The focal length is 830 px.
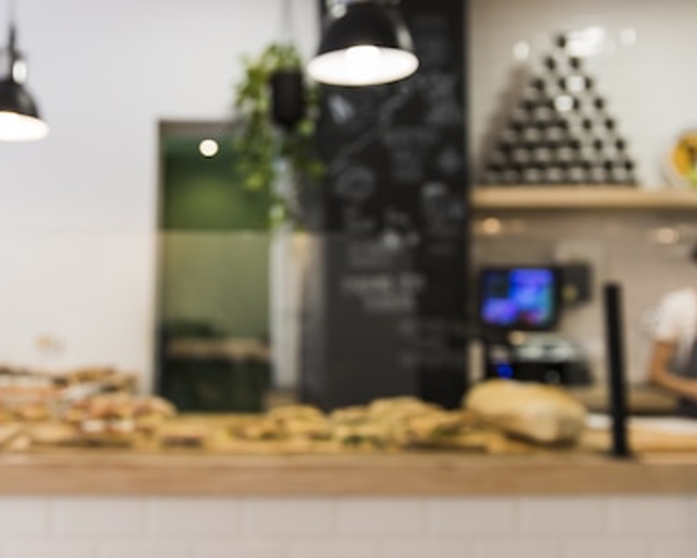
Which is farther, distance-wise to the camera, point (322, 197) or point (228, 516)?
point (322, 197)

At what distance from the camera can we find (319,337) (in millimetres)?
2272

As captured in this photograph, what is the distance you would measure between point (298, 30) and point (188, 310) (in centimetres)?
271

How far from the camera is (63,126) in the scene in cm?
449

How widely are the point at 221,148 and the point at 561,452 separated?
2878 mm

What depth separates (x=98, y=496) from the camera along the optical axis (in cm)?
205

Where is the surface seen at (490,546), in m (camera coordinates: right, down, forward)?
(0.36, 0.68, 2.09)

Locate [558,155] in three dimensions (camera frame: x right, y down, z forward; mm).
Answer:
(1087, -635, 4395)

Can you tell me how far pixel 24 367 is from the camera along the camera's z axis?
2.32 meters

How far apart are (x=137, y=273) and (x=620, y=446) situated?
4.57 feet

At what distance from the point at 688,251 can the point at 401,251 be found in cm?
278

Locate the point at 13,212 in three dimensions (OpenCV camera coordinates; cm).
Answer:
(-178, -35, 440)

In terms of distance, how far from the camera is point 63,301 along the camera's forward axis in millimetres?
2304

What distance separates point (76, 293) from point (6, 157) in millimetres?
2453

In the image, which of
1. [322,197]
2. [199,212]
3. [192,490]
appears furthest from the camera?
[199,212]

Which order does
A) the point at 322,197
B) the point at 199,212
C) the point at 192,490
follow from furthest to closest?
the point at 199,212, the point at 322,197, the point at 192,490

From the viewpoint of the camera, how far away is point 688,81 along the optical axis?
15.7 feet

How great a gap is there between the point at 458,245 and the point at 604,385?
191 centimetres

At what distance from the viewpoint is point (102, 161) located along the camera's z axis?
4492mm

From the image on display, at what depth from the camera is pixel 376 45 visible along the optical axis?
212 centimetres

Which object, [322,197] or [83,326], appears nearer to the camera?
[83,326]

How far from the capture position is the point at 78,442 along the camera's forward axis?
2160 mm

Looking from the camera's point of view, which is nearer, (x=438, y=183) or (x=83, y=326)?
(x=83, y=326)
